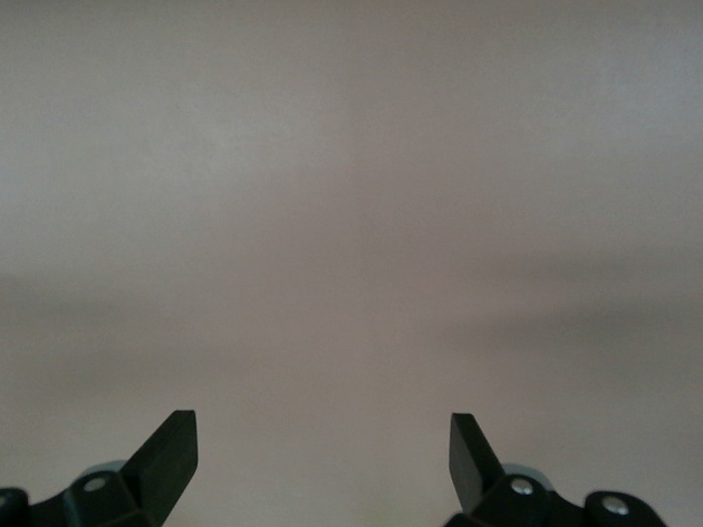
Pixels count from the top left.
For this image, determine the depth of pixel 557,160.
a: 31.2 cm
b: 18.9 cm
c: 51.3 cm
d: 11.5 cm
c

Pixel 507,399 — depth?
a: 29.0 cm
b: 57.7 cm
b

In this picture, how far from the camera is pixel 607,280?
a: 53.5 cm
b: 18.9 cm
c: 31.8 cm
a

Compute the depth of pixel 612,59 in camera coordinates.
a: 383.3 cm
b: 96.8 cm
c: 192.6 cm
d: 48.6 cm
d

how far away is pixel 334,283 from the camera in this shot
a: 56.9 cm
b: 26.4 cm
a

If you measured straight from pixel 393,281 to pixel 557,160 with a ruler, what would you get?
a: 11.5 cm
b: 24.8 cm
b

